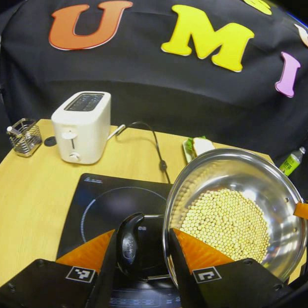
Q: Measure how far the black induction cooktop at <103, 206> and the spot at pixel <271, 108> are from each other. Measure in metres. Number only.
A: 0.907
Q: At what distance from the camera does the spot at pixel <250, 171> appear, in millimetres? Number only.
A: 244
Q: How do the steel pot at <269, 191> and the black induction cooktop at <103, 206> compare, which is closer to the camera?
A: steel pot
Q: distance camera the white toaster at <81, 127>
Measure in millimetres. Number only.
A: 330
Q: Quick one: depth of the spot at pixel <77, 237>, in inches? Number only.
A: 8.9
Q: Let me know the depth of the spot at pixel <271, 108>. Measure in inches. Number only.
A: 25.2
